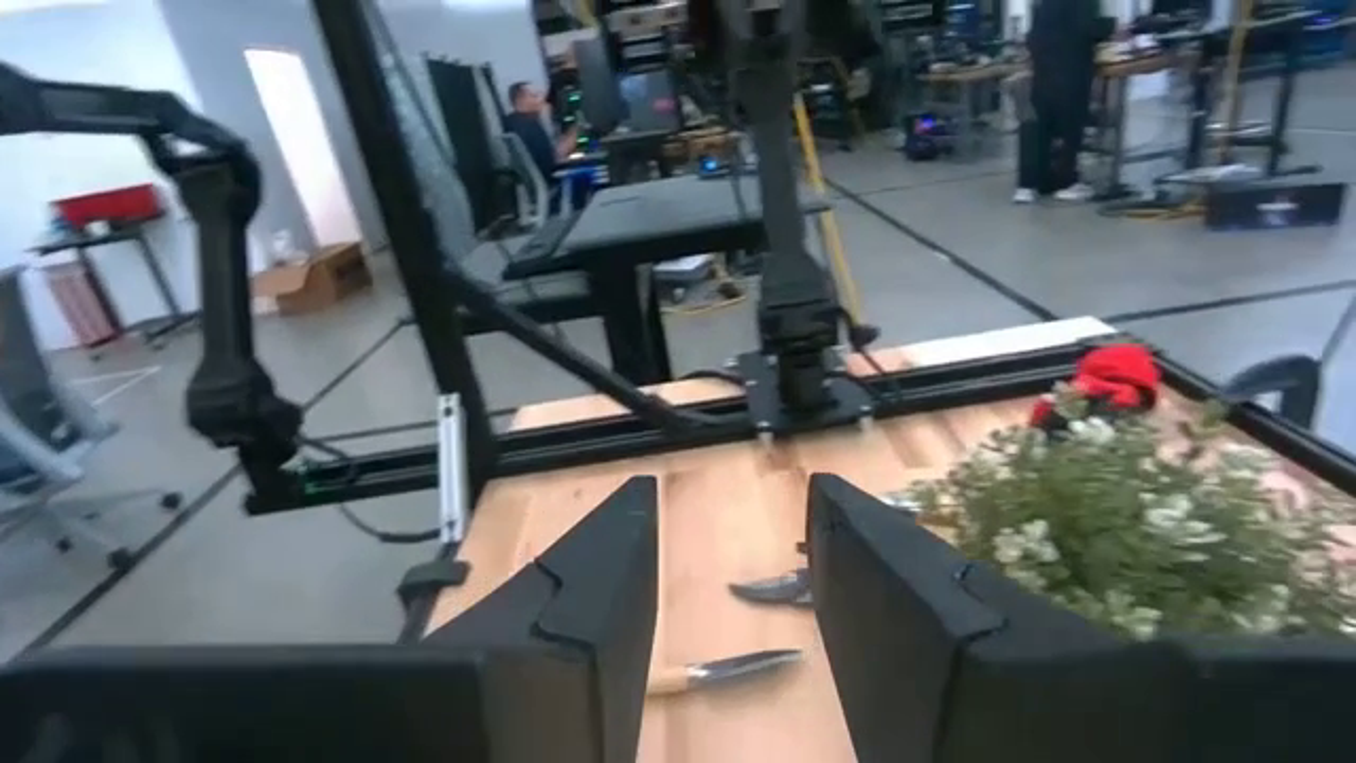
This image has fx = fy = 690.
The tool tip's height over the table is 31.2cm.
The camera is 37.6cm above the table.
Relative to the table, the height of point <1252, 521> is 21.2cm.
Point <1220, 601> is 19.4cm above the table.
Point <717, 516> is 0.0cm above the table.
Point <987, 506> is 19.8cm above the table.
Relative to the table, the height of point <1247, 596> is 19.7cm.
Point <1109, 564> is 19.9cm above the table.
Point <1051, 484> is 20.8cm above the table.
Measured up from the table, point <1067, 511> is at 20.5cm.
